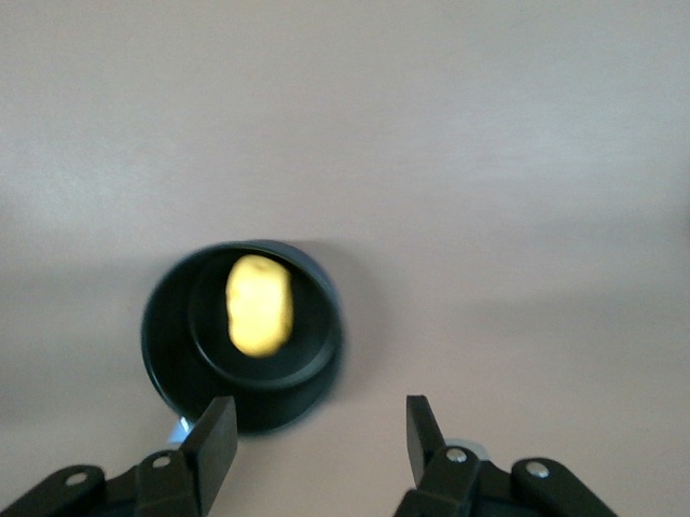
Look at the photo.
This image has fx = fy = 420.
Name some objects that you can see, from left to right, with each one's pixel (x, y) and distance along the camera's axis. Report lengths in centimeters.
1. black cup: [190, 359]; 41.0 cm
2. yellow potato: [259, 294]; 38.6 cm

